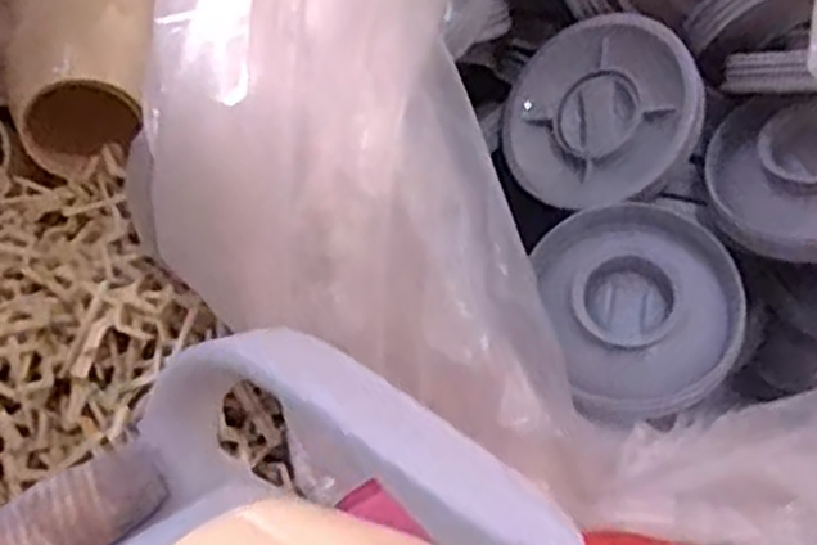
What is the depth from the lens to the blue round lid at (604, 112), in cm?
65.3
